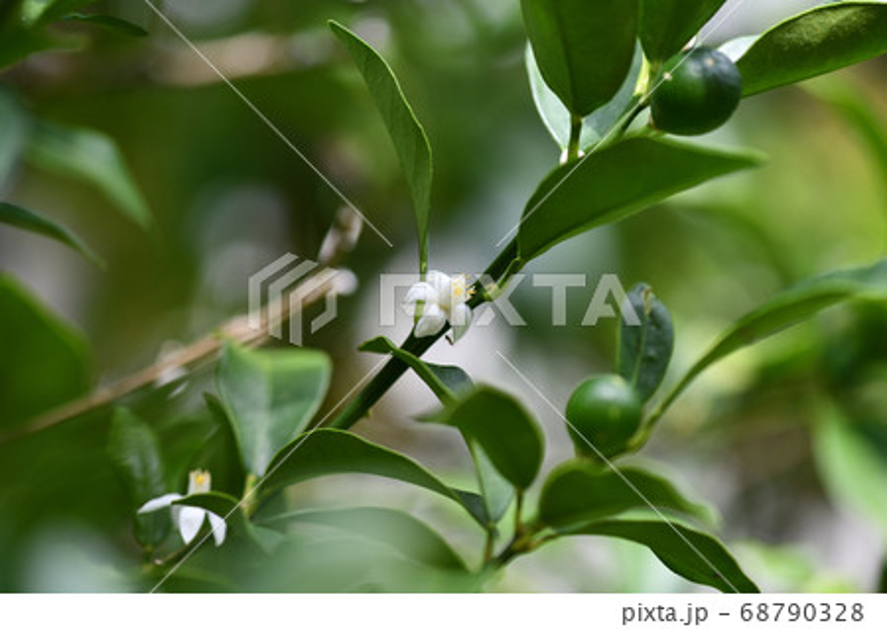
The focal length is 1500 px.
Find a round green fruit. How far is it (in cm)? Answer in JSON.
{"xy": [696, 93], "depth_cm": 29.0}
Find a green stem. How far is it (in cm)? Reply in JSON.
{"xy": [420, 346], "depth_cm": 31.4}
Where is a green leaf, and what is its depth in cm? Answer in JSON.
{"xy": [397, 129], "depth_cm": 30.8}
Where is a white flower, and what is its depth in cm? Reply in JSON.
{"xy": [190, 513], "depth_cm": 31.9}
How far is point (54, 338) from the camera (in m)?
0.421
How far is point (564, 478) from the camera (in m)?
0.297
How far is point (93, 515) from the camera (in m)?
0.410
